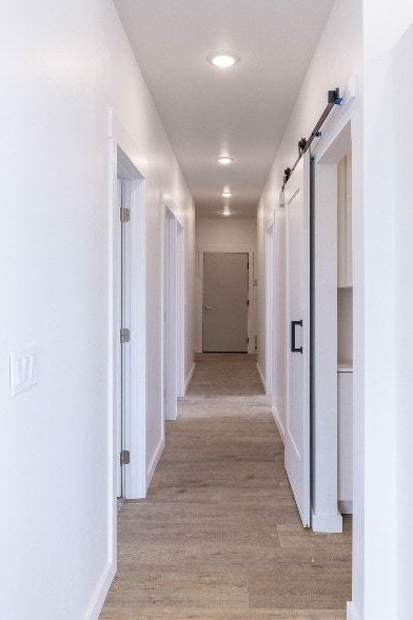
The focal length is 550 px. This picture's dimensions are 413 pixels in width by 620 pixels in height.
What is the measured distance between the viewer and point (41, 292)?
147 centimetres

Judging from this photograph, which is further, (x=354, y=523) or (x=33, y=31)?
(x=354, y=523)

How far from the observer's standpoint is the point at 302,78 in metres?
3.28

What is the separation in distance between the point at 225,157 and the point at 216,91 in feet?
6.21

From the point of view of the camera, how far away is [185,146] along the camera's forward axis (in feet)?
16.3

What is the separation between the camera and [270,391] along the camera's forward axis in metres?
6.35

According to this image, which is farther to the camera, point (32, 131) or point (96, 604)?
point (96, 604)

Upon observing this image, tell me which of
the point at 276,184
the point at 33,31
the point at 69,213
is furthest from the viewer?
the point at 276,184

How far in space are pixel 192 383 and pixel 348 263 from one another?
168 inches

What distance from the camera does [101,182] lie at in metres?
2.18

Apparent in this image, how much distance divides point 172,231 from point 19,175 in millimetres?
3984

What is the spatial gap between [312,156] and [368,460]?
64.6 inches

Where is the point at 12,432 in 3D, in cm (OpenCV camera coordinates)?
(-45, 28, 126)

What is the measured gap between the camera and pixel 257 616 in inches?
83.6

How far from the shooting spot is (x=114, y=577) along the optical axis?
2.39m

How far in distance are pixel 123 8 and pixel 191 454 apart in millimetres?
3004

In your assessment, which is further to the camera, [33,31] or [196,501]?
[196,501]

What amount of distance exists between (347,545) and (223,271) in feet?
25.7

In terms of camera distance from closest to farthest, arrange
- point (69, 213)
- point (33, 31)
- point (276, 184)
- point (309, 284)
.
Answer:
point (33, 31) → point (69, 213) → point (309, 284) → point (276, 184)

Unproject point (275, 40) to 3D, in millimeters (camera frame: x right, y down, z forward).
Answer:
(351, -1372, 2765)

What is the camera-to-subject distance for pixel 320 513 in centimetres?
289

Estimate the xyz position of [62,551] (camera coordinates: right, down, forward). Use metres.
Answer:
(-0.44, 0.73, 1.67)

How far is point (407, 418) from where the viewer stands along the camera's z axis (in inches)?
69.0
